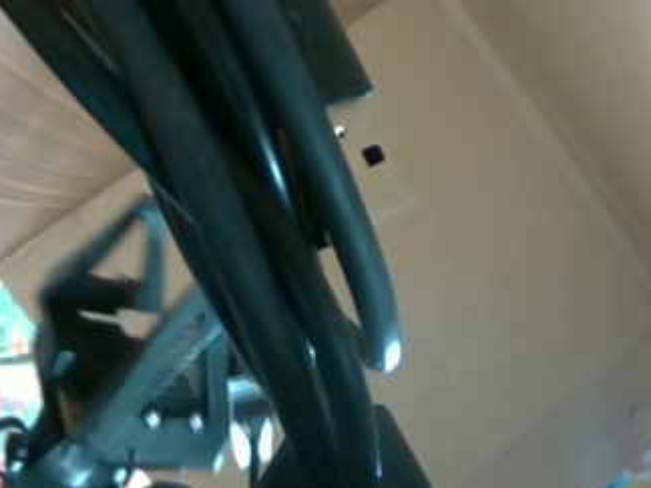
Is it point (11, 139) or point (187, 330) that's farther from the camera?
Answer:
point (11, 139)
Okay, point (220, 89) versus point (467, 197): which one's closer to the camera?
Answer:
point (220, 89)
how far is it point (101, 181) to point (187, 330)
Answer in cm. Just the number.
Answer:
66.0
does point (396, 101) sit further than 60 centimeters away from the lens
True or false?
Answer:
true
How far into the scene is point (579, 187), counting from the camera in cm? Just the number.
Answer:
97.5
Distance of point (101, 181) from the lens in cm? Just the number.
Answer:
88.1
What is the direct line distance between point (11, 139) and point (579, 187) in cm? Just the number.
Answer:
77.3
